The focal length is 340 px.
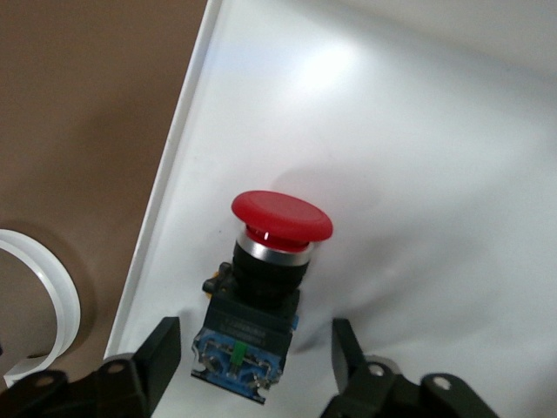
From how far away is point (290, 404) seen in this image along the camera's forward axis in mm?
185

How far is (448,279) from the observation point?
15.5 cm

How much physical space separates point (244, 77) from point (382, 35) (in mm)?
62

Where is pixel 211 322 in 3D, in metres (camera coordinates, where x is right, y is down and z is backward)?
(-0.029, 0.046, -0.138)

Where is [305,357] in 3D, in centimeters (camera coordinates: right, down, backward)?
(1.3, 7.7, -17.6)

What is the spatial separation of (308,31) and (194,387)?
19.3cm

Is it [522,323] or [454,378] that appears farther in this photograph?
[522,323]

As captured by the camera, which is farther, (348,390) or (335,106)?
(335,106)

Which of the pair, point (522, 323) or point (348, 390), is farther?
point (522, 323)

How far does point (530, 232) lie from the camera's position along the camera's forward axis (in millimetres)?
145

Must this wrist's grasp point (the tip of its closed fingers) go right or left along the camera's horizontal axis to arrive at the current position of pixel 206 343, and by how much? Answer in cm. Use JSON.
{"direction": "left", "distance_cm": 2.0}

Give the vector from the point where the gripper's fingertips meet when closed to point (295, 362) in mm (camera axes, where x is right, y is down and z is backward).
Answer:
(19, 21, -14)

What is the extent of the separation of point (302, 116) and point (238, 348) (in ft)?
0.341

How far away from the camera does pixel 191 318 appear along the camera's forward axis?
0.601 feet

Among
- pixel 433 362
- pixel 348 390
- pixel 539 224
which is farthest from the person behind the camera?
pixel 433 362

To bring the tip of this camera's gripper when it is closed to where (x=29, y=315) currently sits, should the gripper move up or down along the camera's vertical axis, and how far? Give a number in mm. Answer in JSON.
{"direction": "down", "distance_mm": 56}

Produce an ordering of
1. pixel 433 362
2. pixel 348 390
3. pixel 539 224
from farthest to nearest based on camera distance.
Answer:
pixel 433 362
pixel 539 224
pixel 348 390

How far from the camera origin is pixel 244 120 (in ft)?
0.517

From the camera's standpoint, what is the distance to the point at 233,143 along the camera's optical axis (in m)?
0.160

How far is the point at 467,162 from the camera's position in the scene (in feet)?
0.472

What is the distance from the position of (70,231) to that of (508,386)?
37.2cm

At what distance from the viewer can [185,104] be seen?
0.157 m

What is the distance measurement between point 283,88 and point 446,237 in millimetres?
100

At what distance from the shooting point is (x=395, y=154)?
0.488ft

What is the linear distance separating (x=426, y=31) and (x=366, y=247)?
0.096 metres

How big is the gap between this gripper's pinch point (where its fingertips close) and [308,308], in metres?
0.027

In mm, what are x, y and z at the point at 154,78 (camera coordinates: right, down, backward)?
(-109, -114, -290)
